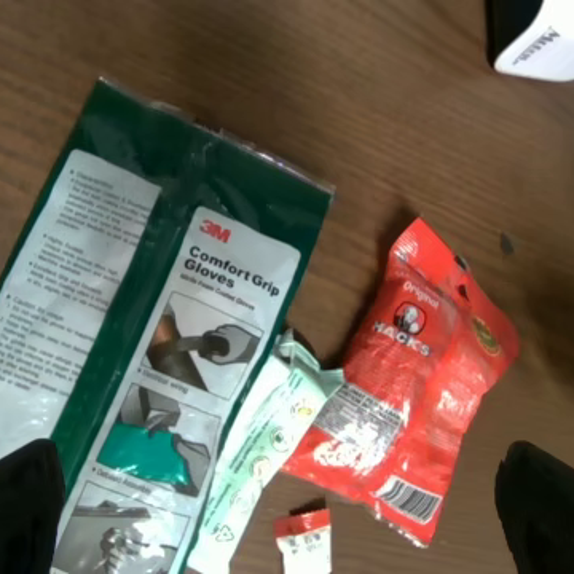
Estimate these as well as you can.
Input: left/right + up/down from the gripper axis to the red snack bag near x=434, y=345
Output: Right: 8.9 centimeters and down: 8.3 centimeters
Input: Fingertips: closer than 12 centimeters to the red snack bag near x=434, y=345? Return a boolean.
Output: False
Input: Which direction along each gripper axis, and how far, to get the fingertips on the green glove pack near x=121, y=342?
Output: Left: 7.3 centimeters, down: 6.0 centimeters and forward: 14.0 centimeters
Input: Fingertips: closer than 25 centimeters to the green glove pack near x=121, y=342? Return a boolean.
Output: True
